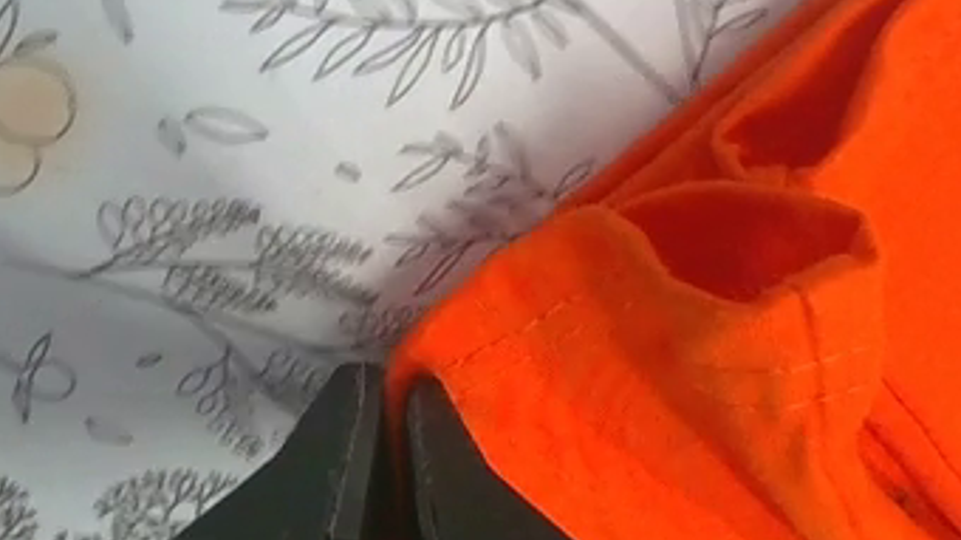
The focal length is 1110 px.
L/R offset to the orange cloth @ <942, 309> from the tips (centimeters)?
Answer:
Just about 8.3 cm right.
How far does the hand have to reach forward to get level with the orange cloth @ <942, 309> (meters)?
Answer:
Looks like 0.019 m.
